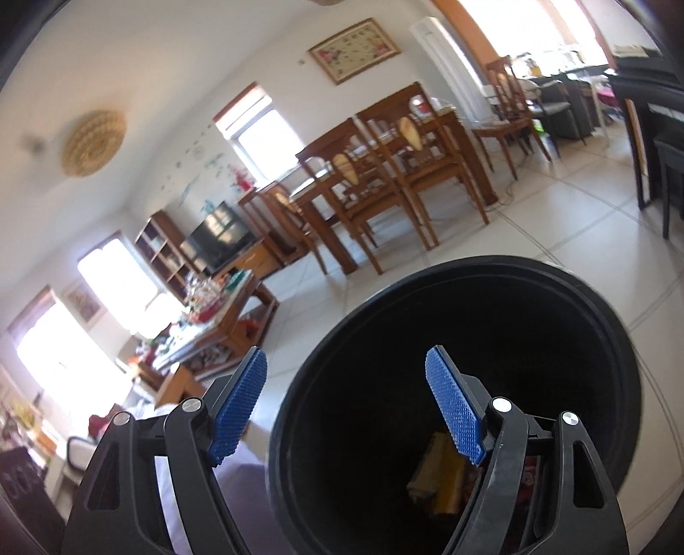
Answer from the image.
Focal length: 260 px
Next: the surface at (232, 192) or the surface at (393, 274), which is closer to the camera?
the surface at (393, 274)
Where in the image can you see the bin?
(492, 273)
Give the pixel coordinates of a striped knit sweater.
striped knit sweater not found
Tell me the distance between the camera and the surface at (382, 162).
1.47 meters
